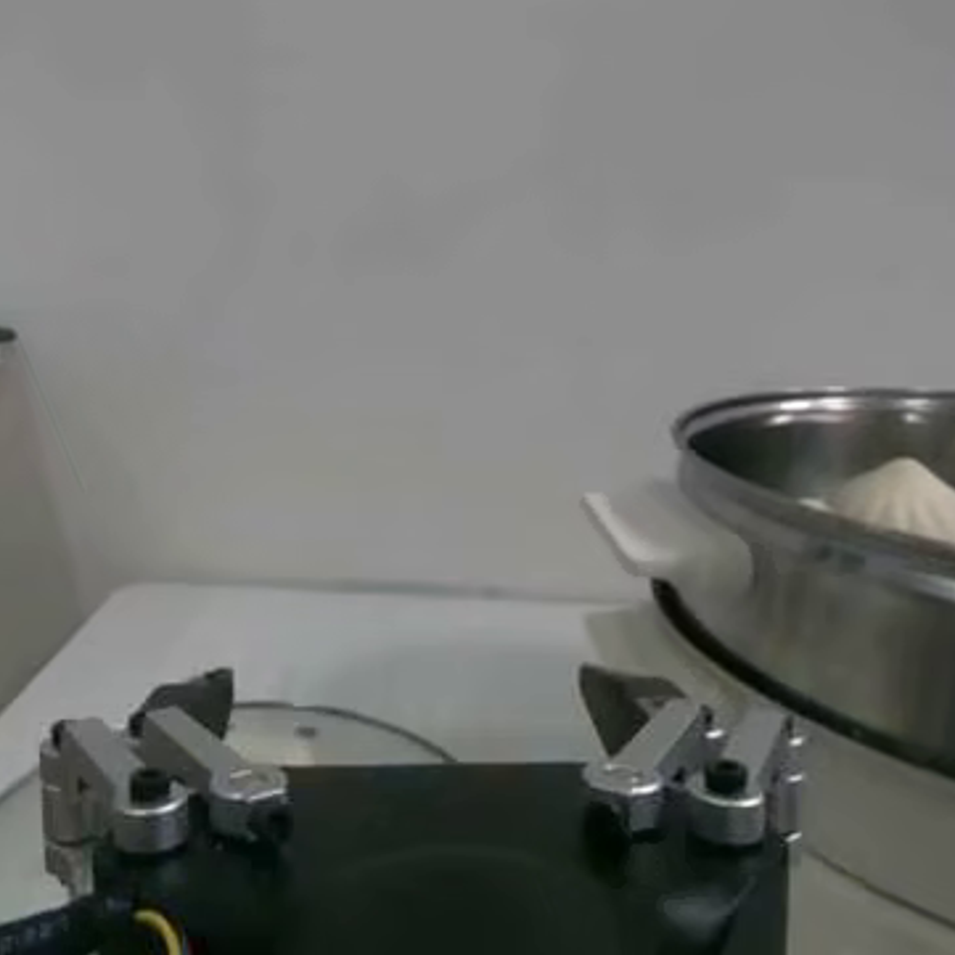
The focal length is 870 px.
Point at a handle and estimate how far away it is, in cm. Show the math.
Location: (670, 546)
Edge pixels: (594, 525), (739, 537)
Apparent size = √((739 - 594)² + (537 - 525)²) = 145 px
Physical size ≈ 5.6 cm
Distance = focal length × physical size / apparent size = 870 × 5.6 / 145 = 33.6 cm
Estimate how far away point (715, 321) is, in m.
0.655
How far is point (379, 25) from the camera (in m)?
0.627
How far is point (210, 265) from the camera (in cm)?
69.1
